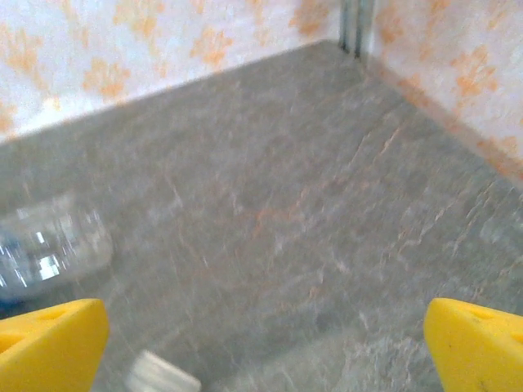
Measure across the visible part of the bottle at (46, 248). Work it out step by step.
True size: about 6.7 cm
Opposite edges: (29, 207), (61, 283)
Size in pixels = sqrt((61 - 29)^2 + (283 - 207)^2) = 82 px
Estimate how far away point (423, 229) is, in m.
0.251
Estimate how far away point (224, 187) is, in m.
0.309
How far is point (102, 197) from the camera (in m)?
0.321
